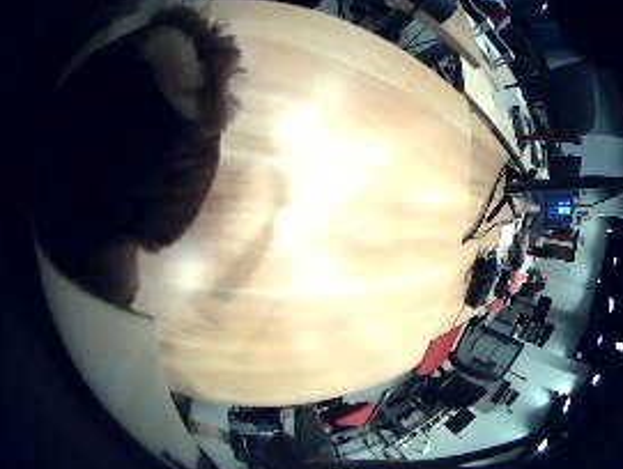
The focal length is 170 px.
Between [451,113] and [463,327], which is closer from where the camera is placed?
[451,113]

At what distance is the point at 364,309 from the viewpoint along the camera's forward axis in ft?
0.892

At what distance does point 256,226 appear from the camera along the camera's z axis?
0.204 metres

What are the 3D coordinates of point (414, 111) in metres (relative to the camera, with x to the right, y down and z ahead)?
(0.170, -0.203, 0.206)

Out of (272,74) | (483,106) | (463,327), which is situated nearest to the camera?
(272,74)

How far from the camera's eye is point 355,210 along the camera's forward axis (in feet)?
0.741

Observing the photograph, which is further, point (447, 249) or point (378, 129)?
point (447, 249)

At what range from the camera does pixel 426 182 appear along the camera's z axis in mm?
243

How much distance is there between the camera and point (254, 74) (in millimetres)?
153

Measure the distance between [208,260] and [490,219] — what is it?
2.461 feet

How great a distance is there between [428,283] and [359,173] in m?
0.270

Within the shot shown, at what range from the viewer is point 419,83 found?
0.632ft

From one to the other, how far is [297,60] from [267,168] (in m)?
0.154

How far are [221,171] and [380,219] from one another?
218 millimetres

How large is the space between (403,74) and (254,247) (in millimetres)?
360

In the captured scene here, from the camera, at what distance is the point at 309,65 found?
0.160 m

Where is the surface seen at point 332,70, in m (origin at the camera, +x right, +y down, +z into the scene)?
(0.018, -0.222, 0.167)

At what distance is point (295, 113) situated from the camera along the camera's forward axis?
17.8cm

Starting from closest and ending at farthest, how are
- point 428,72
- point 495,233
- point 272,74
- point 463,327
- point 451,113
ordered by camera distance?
point 272,74, point 428,72, point 451,113, point 495,233, point 463,327

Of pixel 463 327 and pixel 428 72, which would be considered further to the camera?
pixel 463 327

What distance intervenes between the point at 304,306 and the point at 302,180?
172 millimetres

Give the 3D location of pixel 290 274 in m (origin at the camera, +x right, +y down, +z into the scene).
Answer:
(-0.027, 0.052, 0.228)

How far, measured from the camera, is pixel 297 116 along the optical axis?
17.9 cm
